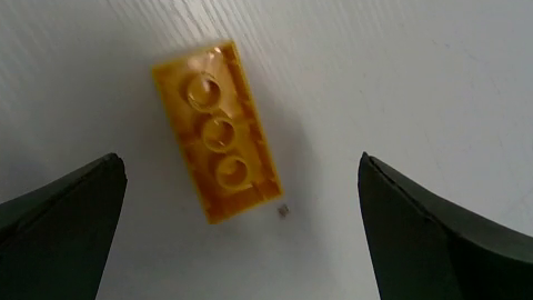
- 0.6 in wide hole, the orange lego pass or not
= nope
